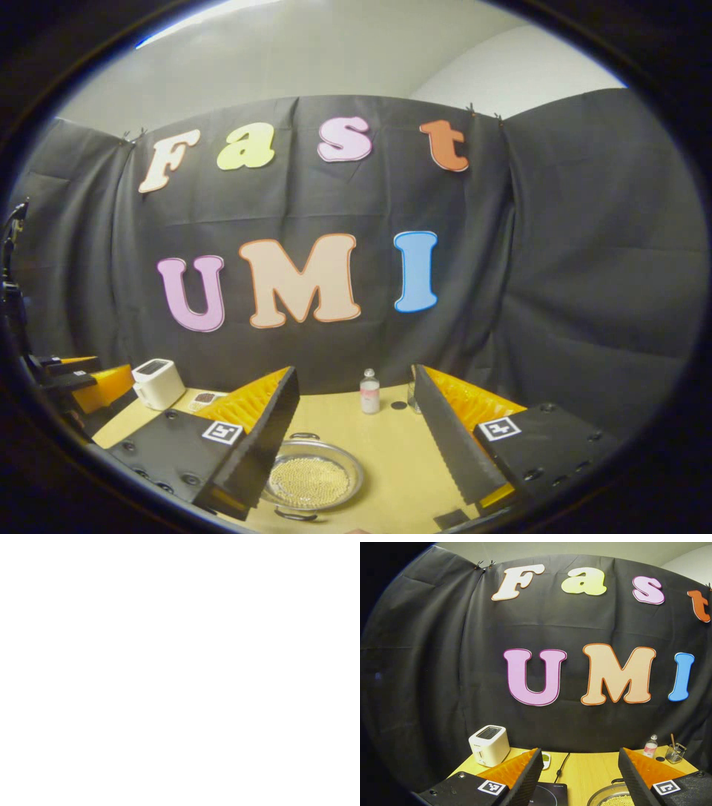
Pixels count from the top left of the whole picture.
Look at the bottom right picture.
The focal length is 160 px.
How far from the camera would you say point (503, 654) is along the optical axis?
29.31 inches

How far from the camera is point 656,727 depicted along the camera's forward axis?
572 mm

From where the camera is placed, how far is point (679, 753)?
376 millimetres

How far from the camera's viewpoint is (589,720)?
2.149 feet

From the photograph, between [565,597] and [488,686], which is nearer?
[565,597]

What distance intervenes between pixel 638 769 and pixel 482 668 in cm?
79.7

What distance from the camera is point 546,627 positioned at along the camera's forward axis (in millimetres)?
666

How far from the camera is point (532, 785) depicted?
0.317 feet

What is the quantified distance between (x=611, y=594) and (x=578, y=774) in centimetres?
96.3

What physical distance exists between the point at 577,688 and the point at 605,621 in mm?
369

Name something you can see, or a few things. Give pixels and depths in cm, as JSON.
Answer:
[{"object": "wooden table", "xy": [586, 775], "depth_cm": 49.2}, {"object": "stick", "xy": [673, 740], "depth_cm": 46.2}, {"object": "white toaster", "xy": [488, 745], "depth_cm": 56.4}, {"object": "small bottle", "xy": [651, 745], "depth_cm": 45.4}]

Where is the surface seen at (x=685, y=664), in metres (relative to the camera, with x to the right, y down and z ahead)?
(0.742, -0.072, 0.493)

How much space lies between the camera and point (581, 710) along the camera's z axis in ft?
2.165

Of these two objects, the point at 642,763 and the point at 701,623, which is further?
the point at 701,623

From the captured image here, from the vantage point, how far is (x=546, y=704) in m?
0.700

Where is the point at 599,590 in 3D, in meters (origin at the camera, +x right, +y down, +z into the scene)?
(0.267, -0.471, 0.596)

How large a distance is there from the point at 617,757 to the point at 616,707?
312 millimetres
